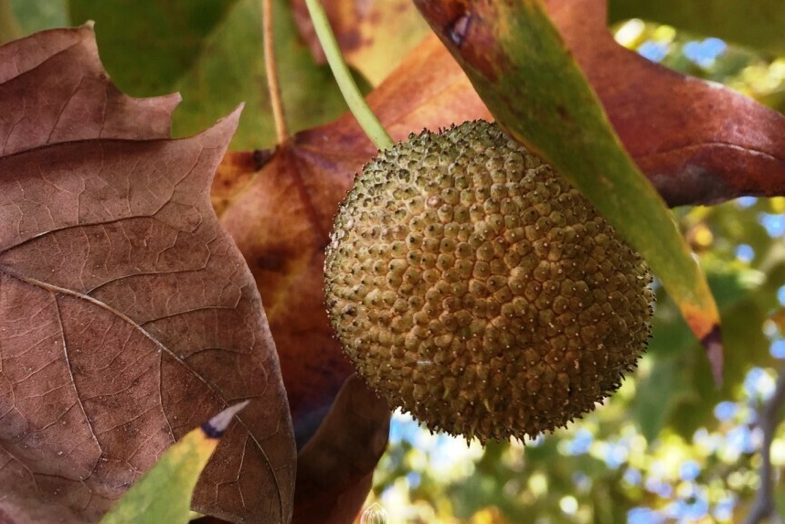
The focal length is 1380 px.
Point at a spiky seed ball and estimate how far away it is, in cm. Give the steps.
Position in the image: (482, 286)
Edges: (353, 190), (616, 385)
Span in pixels = sqrt((616 - 353)^2 + (385 - 190)^2) = 327 px
Real span: about 2.9 cm
Depth = focal length * real span / span in pixels = 1380 * 2.9 / 327 = 12.2 cm
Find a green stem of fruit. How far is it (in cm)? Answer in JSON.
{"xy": [318, 8], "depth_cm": 14.0}
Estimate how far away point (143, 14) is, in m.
0.198
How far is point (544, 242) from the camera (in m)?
0.122
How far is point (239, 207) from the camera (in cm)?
14.6
